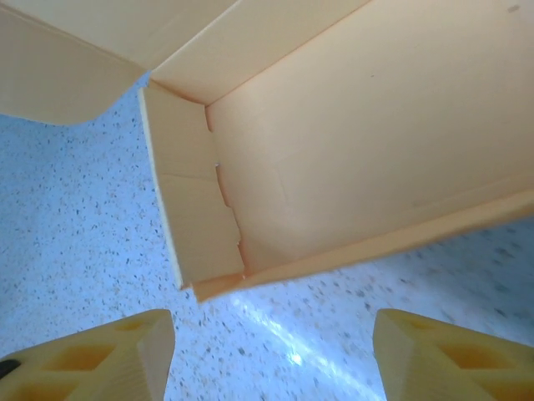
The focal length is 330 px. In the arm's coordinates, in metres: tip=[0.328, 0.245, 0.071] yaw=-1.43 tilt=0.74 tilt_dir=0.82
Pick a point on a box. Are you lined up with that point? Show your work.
Box: pixel (327, 135)
Where the gripper would land, going straight down: (341, 292)
Offset right in the image ≈ -0.003 m
Offset up in the image ≈ 0.071 m
Image right, in the arm's axes = (cos(yaw), sin(yaw)) = (cos(-1.43), sin(-1.43)) = (0.140, -0.990)
Image up, in the arm's axes = (-sin(yaw), cos(yaw)) = (0.990, 0.140)
Move = offset right · image right + offset up · image up = -0.003 · (0.140, -0.990) + 0.071 · (0.990, 0.140) = (0.070, 0.013) m
Goal = tip + move = (0.328, 0.245) + (0.070, 0.013) = (0.398, 0.258) m
Distance to move = √(0.070² + 0.013²) = 0.071 m
Lined up (within 0.02 m)? 0.071 ≥ 0.02, so no
